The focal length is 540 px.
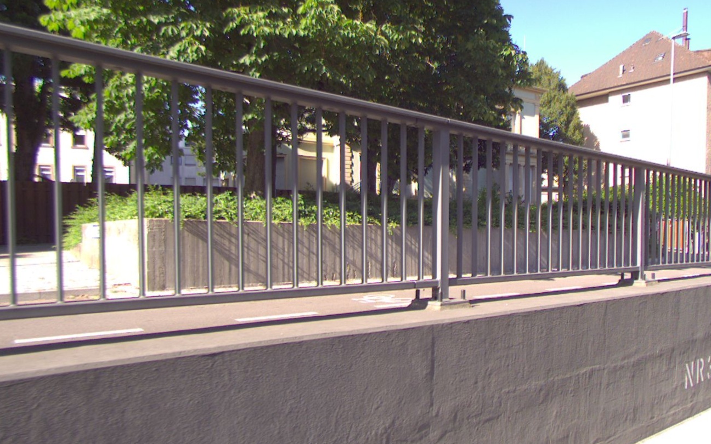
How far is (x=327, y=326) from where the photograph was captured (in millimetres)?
5616

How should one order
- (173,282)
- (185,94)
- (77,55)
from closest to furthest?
(77,55)
(185,94)
(173,282)

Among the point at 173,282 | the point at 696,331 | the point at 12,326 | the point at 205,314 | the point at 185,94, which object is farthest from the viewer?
the point at 173,282

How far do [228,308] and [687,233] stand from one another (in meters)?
5.11

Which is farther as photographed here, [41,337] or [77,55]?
[41,337]

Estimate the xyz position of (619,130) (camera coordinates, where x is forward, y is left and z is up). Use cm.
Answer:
(4324, -2152, 714)

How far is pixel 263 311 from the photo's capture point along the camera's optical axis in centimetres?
655

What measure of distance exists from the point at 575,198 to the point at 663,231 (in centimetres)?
148

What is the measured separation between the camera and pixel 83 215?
12030mm

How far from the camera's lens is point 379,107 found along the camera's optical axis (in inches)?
107

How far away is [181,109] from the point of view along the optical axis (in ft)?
7.19

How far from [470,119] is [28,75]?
2.09 m

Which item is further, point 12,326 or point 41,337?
point 12,326

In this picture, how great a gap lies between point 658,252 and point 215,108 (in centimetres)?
403

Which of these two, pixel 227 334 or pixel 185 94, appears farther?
pixel 227 334

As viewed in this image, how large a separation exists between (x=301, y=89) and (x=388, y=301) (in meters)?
5.45

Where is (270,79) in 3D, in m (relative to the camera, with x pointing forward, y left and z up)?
(2.36, 0.35, 0.57)

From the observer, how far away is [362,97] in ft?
8.71

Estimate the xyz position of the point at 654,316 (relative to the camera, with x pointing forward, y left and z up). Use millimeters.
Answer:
(3850, -2213, -669)

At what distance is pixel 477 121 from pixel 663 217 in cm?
263

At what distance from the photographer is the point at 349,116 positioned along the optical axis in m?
2.61

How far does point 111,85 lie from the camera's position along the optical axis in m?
2.00

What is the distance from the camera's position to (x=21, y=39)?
1839 mm
